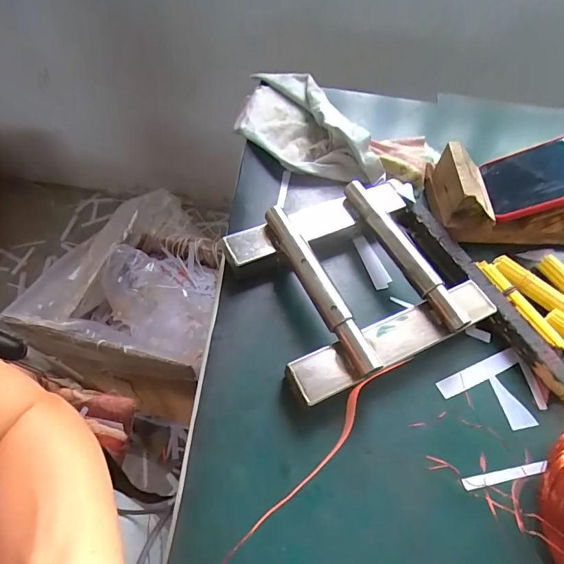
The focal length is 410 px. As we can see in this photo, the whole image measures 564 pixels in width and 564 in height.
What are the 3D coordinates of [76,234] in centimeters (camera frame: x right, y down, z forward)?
(-59.6, -13.8, 118.9)

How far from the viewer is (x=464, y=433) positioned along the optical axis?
1.084 feet

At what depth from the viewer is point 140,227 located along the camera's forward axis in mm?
978

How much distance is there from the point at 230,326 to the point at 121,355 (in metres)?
0.360

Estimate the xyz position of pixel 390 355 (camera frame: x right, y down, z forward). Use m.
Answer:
(0.091, 0.062, 0.347)

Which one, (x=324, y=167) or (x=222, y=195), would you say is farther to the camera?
(x=222, y=195)

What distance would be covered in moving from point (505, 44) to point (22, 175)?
1381mm

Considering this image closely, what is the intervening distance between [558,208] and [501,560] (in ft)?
1.084

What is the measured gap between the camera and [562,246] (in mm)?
464

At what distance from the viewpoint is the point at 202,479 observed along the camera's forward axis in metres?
0.304

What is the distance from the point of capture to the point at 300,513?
0.964 feet

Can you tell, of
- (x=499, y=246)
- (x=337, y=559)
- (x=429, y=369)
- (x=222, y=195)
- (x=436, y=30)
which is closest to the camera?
(x=337, y=559)

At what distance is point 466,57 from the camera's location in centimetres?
94.9

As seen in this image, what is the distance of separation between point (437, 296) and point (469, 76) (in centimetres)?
89.6

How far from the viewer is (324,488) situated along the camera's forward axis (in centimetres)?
30.4

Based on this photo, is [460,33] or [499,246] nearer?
[499,246]

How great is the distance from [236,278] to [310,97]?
0.286 m

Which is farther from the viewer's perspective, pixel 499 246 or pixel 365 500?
pixel 499 246

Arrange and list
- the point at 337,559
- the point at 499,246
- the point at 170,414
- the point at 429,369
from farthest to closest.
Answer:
the point at 170,414, the point at 499,246, the point at 429,369, the point at 337,559

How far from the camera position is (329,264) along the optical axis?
1.410 feet

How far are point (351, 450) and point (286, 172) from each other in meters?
0.310

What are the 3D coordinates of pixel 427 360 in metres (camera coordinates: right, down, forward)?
(0.130, 0.070, 0.365)

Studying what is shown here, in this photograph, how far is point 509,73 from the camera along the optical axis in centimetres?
109.1
